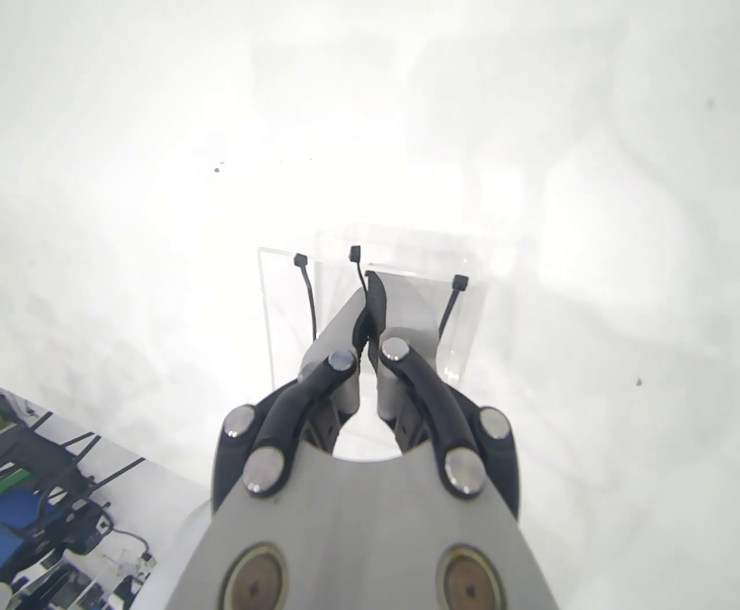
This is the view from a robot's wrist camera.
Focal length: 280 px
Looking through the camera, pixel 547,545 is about 7.0 inches away.
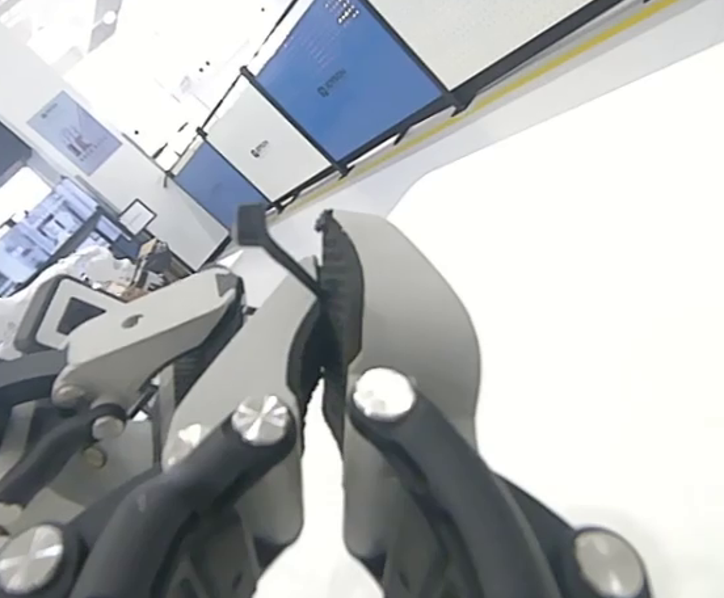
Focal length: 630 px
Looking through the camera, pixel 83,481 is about 6.6 inches away.
